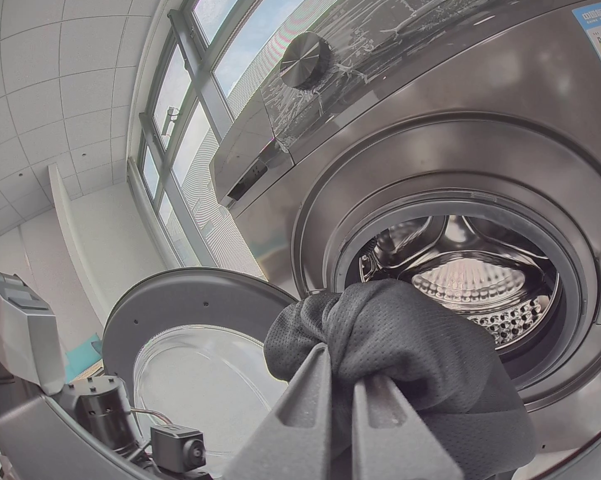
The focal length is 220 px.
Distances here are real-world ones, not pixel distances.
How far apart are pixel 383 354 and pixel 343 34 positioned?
24.4 cm

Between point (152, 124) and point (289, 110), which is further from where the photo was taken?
point (152, 124)

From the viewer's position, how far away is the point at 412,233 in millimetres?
490

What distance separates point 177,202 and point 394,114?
9.497 feet

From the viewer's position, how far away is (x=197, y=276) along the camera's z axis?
0.323 m

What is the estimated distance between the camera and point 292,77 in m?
0.188

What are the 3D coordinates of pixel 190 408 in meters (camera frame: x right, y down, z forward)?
(-0.166, 0.240, 0.253)

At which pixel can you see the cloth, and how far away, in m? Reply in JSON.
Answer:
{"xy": [402, 335], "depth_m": 0.067}

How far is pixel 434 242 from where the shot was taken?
0.453 metres

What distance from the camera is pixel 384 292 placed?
83 millimetres

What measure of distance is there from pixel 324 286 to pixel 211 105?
1.601 m

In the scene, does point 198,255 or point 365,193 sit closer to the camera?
point 365,193

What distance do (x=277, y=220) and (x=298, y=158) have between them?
10.8cm

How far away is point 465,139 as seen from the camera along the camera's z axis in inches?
5.27

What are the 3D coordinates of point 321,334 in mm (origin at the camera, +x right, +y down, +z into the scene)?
(8, 41, 90)

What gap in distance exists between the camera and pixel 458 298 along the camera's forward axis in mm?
454

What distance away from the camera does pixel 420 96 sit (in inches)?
5.42

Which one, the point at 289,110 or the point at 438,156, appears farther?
the point at 289,110
